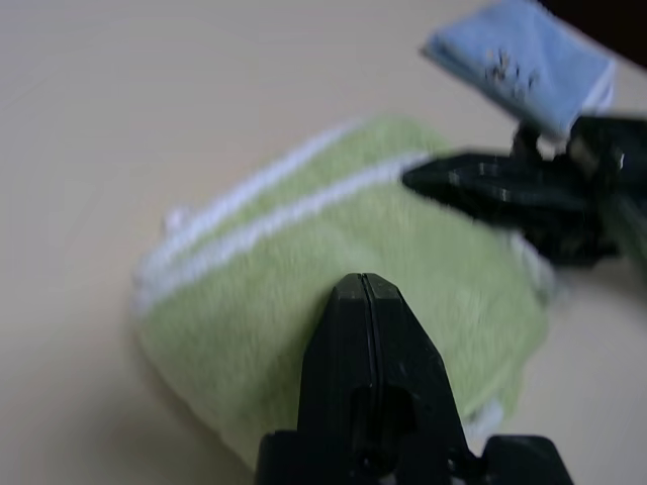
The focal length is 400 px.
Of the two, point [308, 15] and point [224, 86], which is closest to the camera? point [224, 86]
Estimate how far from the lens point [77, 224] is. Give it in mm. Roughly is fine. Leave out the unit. 189
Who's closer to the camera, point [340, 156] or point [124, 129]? point [340, 156]
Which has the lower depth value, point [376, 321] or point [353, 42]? point [376, 321]
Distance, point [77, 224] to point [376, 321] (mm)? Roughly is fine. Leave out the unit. 166
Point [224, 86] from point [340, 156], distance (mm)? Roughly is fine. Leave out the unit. 171
